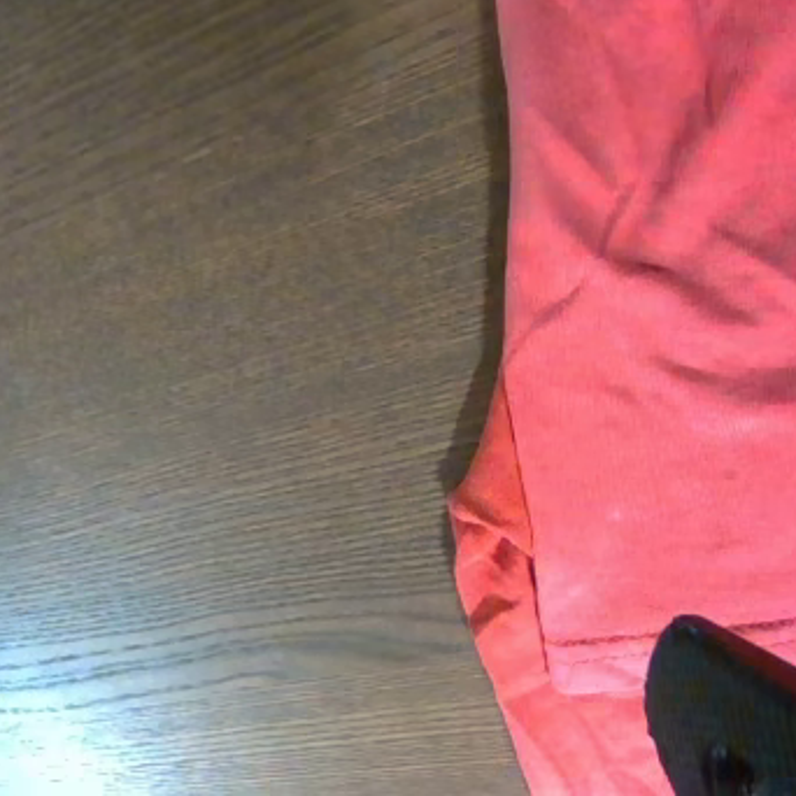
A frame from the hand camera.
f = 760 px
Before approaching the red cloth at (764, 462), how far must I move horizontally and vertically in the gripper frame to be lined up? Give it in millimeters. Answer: The in-plane displacement from the gripper axis to the red cloth at (764, 462) amounts to 118 mm to the right and 29 mm down.
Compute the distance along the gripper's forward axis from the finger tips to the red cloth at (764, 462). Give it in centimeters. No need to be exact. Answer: In the gripper's forward direction, the gap from the tips to the red cloth at (764, 462) measures 9 cm.
